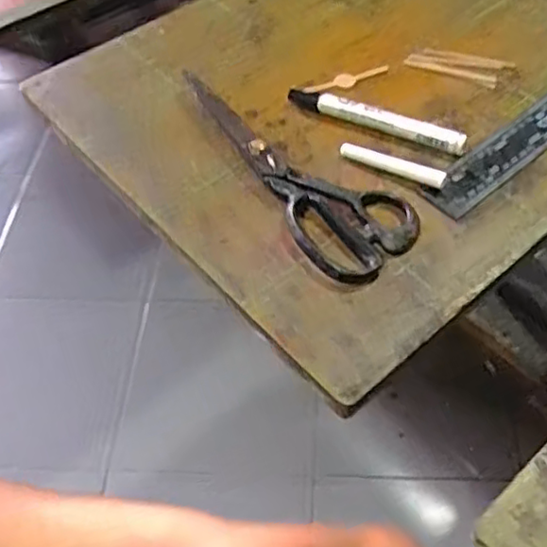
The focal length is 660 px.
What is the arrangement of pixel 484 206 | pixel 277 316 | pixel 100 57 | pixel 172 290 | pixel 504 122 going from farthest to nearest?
pixel 172 290 → pixel 100 57 → pixel 504 122 → pixel 484 206 → pixel 277 316

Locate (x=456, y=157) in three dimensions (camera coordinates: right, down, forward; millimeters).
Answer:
(141, -89, 500)

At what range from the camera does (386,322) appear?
0.414 m

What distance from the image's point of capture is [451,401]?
4.404ft

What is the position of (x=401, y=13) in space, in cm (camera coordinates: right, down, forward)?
(12.3, -25.1, 62.9)

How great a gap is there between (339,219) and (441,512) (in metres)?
1.035

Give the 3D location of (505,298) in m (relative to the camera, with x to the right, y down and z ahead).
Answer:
(0.432, 0.046, 1.206)

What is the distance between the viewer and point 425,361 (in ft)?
4.427

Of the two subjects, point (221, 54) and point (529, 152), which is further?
point (221, 54)

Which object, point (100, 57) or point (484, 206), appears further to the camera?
point (100, 57)

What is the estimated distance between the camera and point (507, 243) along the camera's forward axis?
17.49 inches

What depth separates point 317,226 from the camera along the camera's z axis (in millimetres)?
467

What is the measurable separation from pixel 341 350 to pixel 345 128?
19.8cm

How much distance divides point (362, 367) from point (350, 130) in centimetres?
20.7

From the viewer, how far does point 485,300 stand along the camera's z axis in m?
1.220

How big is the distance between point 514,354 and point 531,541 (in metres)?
0.974

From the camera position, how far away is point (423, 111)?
52.9 cm

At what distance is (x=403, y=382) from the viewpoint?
4.493 ft

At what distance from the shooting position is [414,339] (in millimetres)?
404

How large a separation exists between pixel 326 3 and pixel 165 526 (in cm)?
54.5

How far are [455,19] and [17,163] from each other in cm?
174.7

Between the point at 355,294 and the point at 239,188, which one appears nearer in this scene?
the point at 355,294

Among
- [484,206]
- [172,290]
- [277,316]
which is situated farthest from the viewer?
[172,290]
